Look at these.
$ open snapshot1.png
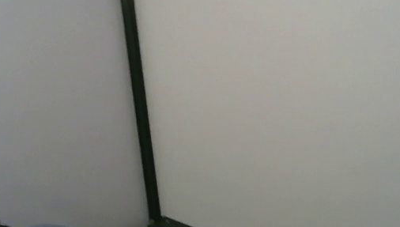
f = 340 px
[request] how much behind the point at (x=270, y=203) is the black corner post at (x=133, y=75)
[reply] 0.159 m
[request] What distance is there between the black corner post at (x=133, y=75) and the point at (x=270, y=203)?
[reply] 0.500 m
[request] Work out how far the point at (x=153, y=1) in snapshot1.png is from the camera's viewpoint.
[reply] 0.883 m
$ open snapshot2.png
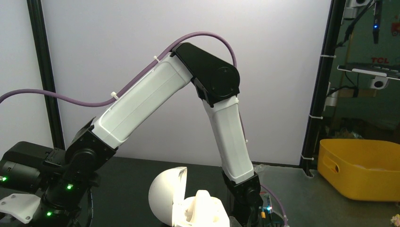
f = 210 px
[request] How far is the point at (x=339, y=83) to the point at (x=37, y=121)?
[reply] 1.117 m
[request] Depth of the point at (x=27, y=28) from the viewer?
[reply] 0.726 m
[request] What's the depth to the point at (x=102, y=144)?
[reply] 0.319 m
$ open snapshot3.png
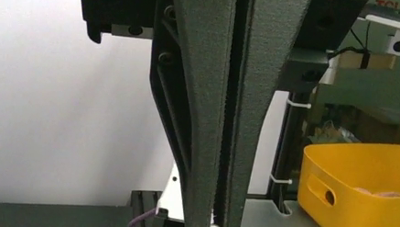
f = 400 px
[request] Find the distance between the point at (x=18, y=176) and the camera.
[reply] 0.718 m
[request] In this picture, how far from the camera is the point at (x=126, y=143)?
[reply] 0.739 m
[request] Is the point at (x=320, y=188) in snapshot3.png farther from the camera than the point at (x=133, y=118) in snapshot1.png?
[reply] no
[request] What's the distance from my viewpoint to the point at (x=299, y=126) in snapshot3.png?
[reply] 0.776 m
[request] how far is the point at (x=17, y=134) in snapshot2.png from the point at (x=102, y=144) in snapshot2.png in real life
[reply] 0.637 m
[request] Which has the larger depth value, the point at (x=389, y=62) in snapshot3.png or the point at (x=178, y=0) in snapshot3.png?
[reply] the point at (x=389, y=62) in snapshot3.png
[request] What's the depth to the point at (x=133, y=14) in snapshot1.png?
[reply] 0.931 m
